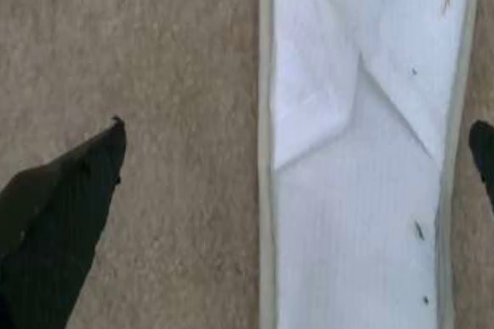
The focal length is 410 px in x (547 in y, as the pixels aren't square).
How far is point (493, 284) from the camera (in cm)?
18.9
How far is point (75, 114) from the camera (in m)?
0.194
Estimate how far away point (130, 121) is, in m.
0.194
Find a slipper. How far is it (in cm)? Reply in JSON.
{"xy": [368, 113], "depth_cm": 17.6}
